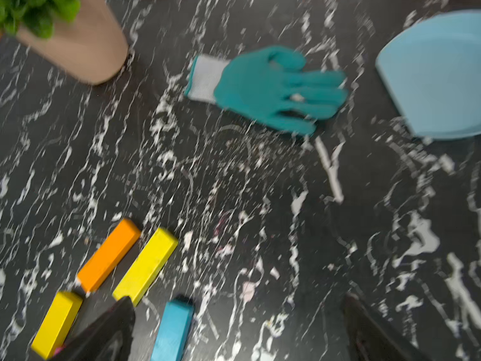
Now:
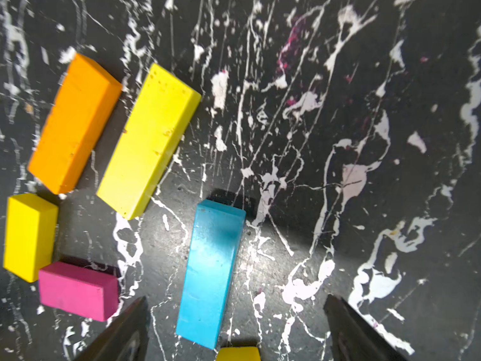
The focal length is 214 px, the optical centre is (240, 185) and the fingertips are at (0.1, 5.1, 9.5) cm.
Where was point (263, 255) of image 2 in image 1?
[201, 338]
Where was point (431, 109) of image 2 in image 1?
[278, 258]
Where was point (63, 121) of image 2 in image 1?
[106, 250]
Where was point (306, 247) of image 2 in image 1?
[225, 333]
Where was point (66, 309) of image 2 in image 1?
out of view
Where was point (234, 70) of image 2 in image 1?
[195, 232]
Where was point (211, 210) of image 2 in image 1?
[175, 306]
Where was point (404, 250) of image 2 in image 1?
[275, 335]
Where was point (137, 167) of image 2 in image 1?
[139, 278]
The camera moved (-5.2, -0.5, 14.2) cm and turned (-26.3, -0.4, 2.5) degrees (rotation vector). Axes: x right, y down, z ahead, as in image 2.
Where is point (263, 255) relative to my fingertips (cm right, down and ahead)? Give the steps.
Match in image 1: (201, 338)
Lens distortion: small
Without the rotation = (201, 338) rotated by (26.3, 0.4, -2.5) degrees = (213, 221)
Parallax in x = 213 - 263 = -50 px
Pixels from centre = 213 - 240 = -27 px
Depth = (focal length · move right - pixels from centre · move ahead) / parallax = (214 · (-5.2) - (-27) · 14.2) / (-50) = (-1112.8 - (-383.4)) / (-50) = -729.4 / (-50) = 14.6 cm
Right of the camera ≈ 1.6 cm
Down from the camera ≈ 4.4 cm
Offset = (right, down, depth) - fingertips = (1.6, 4.4, 14.6) - (0.1, 5.1, 9.5) = (1.5, -0.7, 5.1) cm
Between the fingers? no
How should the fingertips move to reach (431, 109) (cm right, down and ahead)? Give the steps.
Match in image 1: (278, 258)
Lens distortion: small
Without the rotation = (278, 258) rotated by (26.3, 0.4, -2.5) degrees = (279, 155)
Parallax in x = 279 - 431 = -152 px
Pixels from centre = 279 - 240 = 39 px
Depth = (focal length · move right - pixels from centre · move ahead) / parallax = (214 · (-5.2) - 39 · 14.2) / (-152) = (-1112.8 - 553.8) / (-152) = -1666.6 / (-152) = 11.0 cm
Right of the camera ≈ 9.9 cm
Down from the camera ≈ -3.6 cm
Offset = (right, down, depth) - fingertips = (9.9, -3.6, 11.0) - (0.1, 5.1, 9.5) = (9.8, -8.7, 1.5) cm
Between the fingers? no
